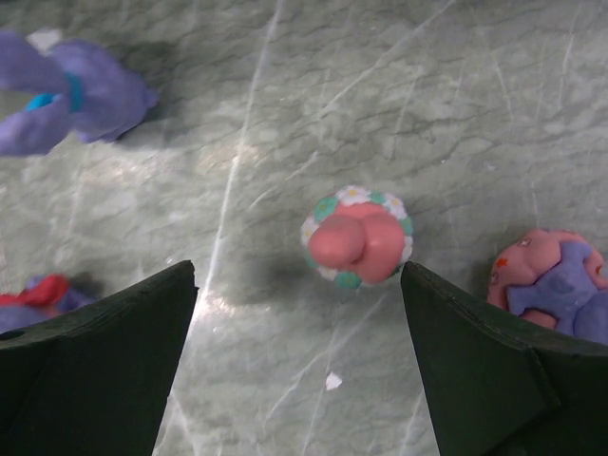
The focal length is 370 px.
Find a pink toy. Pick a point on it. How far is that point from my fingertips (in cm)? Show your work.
Where the fingertips would meet: pixel (297, 272), depth ≈ 14.9 cm
Pink toy: pixel (357, 232), depth ≈ 12.4 cm
Ahead = object depth - fingertip depth = 12.4 - 14.9 = -2.5 cm
Right of the fingertips ≈ 2.1 cm
Down from the fingertips ≈ -1.6 cm
Distance = √(ahead² + right² + down²) = √((-2.5)² + 2.1² + (-1.6)²) = 3.6 cm
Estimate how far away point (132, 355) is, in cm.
9.8
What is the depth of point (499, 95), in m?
0.183
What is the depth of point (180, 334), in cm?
13.3
